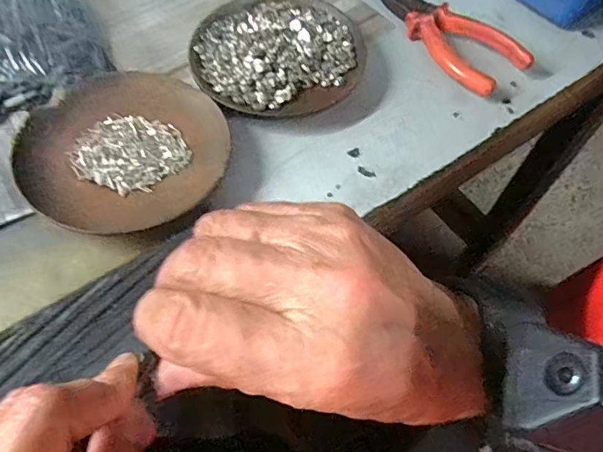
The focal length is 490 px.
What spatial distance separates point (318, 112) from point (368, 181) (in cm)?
5.9

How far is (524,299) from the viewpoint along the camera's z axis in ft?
3.280

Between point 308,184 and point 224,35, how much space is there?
123 mm

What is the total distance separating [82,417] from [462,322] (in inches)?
5.03

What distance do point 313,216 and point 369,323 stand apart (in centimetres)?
3.9

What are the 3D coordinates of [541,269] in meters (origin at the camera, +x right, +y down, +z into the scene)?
(0.503, 0.092, 1.005)

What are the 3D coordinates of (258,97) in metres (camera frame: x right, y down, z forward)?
(-0.026, -0.081, 0.306)

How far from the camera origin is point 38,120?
11.25 inches

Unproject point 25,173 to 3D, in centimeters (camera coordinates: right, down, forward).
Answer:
(-14.9, -2.8, 26.6)

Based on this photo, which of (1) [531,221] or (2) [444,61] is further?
(1) [531,221]

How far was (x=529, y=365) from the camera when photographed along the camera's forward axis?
5.53 inches

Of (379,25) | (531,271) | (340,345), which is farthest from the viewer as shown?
(531,271)

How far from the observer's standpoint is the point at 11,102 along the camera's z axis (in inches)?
12.08

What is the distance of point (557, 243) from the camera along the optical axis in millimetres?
1023

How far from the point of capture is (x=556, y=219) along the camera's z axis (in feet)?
3.479

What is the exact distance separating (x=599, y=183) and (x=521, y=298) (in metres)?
0.366

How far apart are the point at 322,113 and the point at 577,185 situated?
1.027m

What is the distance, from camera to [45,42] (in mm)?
316

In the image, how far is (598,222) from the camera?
41.89 inches

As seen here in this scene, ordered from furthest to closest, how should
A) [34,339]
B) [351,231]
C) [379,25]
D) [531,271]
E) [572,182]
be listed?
[572,182] → [531,271] → [379,25] → [34,339] → [351,231]

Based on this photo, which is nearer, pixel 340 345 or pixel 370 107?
pixel 340 345

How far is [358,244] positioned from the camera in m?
0.141

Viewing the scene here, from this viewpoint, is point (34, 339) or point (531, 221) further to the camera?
point (531, 221)
